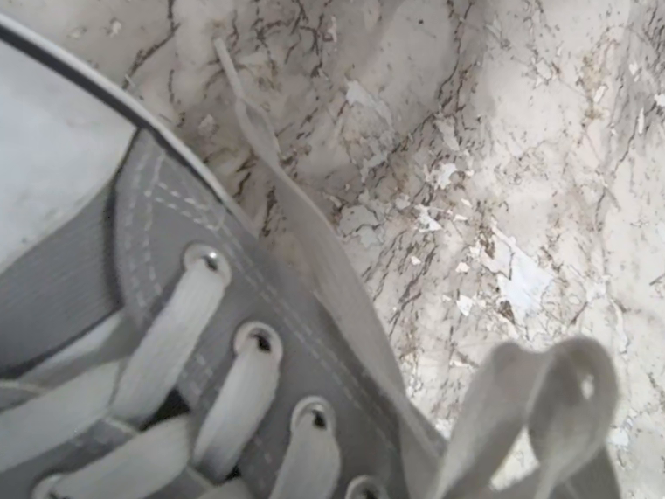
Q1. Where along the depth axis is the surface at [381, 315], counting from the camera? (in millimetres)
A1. 171 millimeters

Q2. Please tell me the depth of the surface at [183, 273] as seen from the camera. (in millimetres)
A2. 107 millimeters

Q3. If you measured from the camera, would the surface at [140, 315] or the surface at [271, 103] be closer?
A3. the surface at [140, 315]

